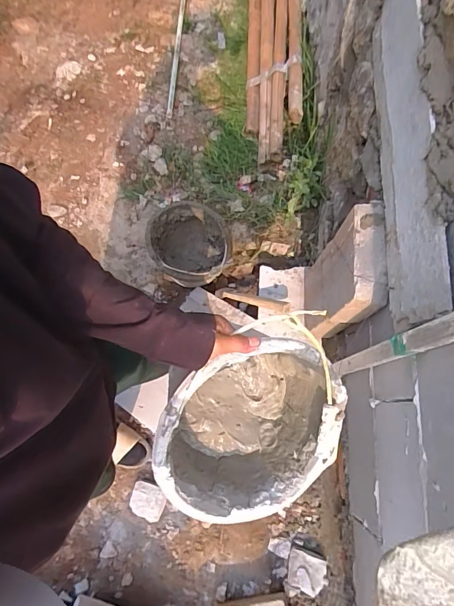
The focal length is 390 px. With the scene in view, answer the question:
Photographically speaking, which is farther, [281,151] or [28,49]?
[28,49]

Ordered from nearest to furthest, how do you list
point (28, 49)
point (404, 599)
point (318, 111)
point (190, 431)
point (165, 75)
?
1. point (404, 599)
2. point (190, 431)
3. point (318, 111)
4. point (165, 75)
5. point (28, 49)

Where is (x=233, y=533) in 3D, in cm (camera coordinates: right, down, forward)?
(1.8, 67.8, 114.8)

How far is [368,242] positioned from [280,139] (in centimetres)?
81.1

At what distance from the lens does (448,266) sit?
0.56 metres

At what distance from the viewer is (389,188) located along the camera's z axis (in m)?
0.77

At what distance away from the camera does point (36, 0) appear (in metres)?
2.05

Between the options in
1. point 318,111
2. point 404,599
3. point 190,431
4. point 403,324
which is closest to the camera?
point 404,599

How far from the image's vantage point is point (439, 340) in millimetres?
533

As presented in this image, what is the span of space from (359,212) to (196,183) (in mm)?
867

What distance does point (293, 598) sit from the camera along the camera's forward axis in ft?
3.63

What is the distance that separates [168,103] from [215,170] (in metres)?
0.45

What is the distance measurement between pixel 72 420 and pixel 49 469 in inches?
3.25

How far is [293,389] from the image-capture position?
65.3cm

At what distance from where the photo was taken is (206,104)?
1.70 m

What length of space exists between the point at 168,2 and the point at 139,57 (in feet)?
1.39

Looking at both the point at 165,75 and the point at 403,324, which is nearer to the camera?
the point at 403,324

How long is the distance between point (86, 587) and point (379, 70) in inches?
60.27

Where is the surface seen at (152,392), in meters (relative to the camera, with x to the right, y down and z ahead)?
(-0.203, 0.244, 1.068)

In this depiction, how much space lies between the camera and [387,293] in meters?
0.75

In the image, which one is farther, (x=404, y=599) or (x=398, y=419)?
(x=398, y=419)

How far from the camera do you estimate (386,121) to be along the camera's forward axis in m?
0.79

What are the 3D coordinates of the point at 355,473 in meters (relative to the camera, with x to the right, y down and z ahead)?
(0.320, 0.424, 0.969)
